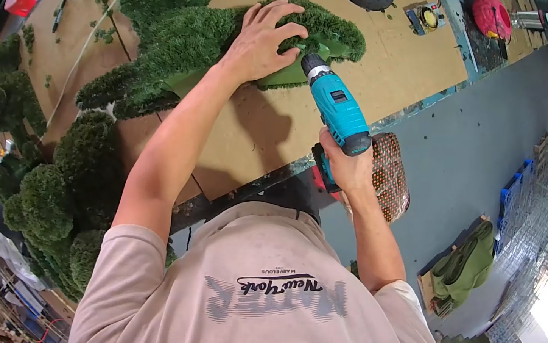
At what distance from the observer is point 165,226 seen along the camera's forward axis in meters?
0.276

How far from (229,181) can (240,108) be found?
0.219 meters

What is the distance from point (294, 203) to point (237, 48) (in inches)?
17.68

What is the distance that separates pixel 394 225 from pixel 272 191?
170.3 centimetres

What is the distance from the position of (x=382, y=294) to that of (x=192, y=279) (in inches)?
12.04

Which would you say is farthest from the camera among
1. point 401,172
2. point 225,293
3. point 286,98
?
point 401,172

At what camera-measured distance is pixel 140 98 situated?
485 mm

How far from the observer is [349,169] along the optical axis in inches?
12.70

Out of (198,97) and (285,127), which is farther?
(285,127)

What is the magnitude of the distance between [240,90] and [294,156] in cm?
24.3

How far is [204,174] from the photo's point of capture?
2.175ft

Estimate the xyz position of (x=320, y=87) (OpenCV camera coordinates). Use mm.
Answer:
(64, -115, 302)

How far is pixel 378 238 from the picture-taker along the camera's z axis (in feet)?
1.138

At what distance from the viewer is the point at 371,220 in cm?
34.0

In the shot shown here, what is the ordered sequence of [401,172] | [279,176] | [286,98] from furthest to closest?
[401,172], [279,176], [286,98]

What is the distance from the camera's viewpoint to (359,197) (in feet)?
1.088

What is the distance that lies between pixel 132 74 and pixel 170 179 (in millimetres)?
221

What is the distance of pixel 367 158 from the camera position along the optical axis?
1.049ft

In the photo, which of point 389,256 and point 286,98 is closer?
point 389,256

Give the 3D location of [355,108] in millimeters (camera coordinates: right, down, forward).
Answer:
(106, -83, 282)

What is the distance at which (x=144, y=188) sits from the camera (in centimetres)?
27.3

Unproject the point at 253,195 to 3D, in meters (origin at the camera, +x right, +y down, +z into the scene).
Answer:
(-0.060, 0.072, 0.688)

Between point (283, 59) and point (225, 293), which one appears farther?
point (283, 59)
